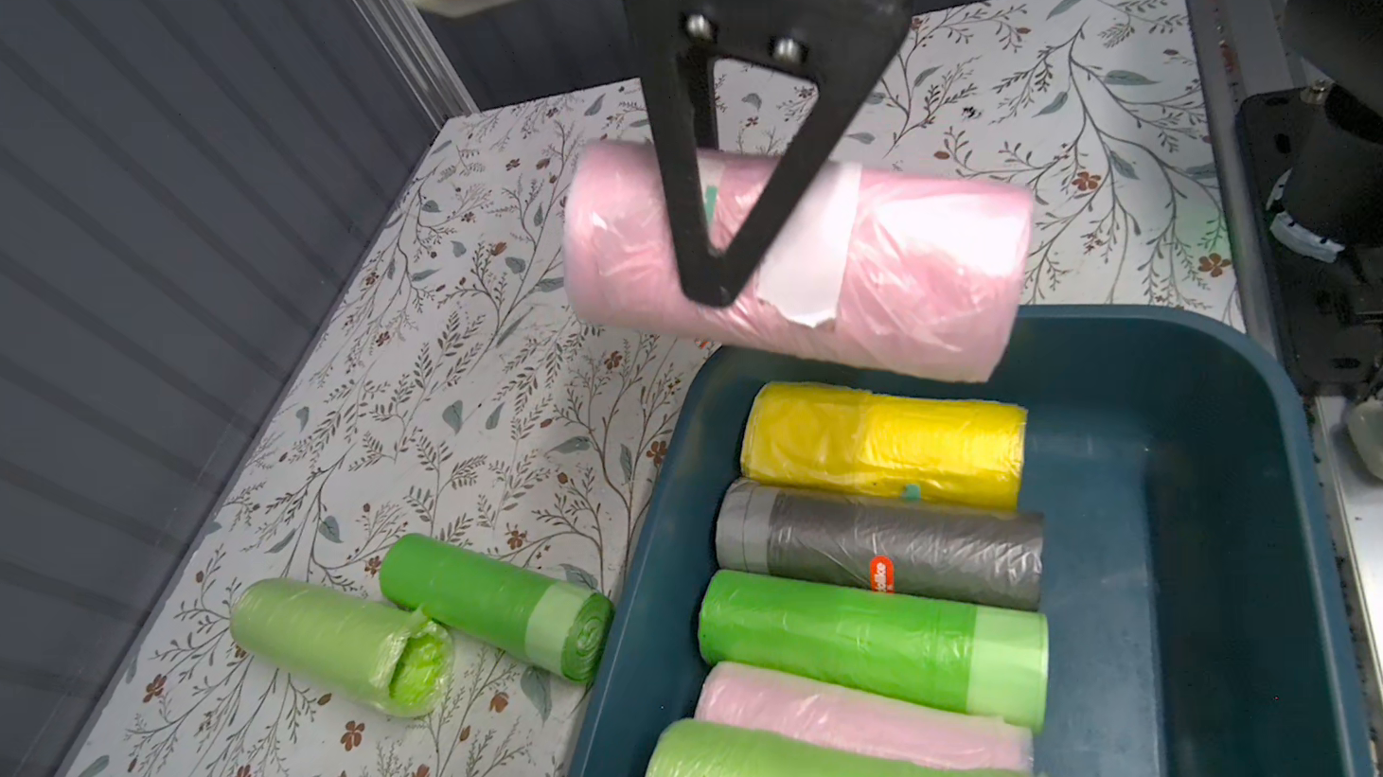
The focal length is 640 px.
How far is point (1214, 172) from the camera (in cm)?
37.1
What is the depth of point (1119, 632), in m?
0.276
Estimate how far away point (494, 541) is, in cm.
41.5
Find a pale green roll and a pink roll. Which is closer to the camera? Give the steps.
Pale green roll: at (369, 649), depth ≈ 34.5 cm
Pink roll: at (830, 716), depth ≈ 25.2 cm
Depths: 25.2 < 34.5
Closer: pink roll
